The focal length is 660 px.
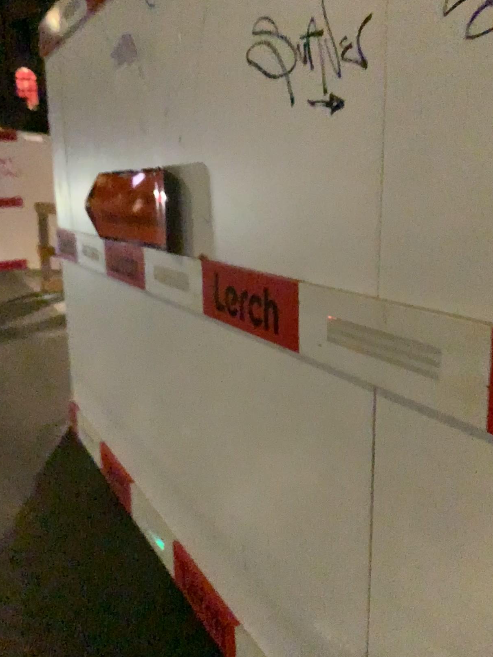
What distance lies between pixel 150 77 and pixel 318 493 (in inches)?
51.4

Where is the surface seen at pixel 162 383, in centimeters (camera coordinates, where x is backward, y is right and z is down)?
(-215, -27, 18)

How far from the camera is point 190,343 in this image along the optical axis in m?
1.90

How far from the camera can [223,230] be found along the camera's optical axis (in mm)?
1635

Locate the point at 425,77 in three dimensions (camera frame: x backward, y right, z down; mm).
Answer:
(-935, 257, -360)

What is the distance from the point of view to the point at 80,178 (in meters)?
2.84

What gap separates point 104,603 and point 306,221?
151 cm

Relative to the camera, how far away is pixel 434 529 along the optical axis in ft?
3.39

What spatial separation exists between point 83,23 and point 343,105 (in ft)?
5.93

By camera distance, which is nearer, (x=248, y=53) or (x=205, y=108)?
(x=248, y=53)

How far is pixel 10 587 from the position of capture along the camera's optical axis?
2.23m

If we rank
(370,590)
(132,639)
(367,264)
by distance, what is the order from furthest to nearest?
(132,639), (370,590), (367,264)

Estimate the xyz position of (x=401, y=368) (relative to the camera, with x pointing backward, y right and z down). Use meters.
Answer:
(-1.03, 0.24, 0.06)

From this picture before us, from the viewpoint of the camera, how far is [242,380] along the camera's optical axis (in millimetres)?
1613

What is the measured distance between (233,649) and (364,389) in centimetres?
105

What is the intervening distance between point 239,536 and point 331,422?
623 mm

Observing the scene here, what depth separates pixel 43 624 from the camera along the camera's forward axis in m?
2.05

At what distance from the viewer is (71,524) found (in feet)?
8.64

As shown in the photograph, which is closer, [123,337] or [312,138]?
[312,138]

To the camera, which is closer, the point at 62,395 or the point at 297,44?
the point at 297,44

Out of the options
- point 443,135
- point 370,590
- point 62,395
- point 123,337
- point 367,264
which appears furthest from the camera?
point 62,395

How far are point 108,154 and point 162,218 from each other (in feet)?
2.22

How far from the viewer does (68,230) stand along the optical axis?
3.02 meters
